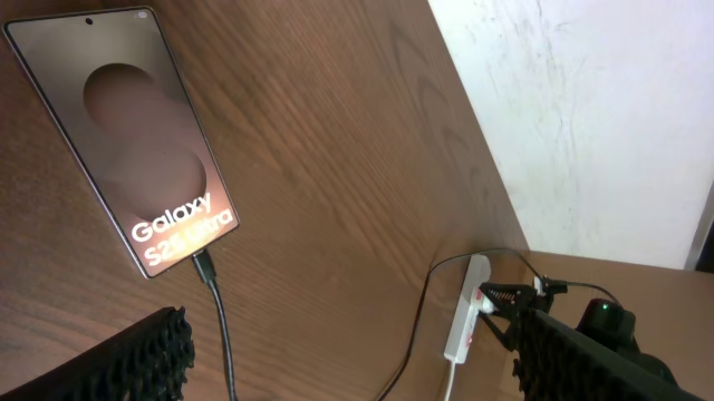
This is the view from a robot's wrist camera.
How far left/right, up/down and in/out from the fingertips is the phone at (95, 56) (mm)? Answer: left: 152 mm; up: 56 mm; forward: 152 mm
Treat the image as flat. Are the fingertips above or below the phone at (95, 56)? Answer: below
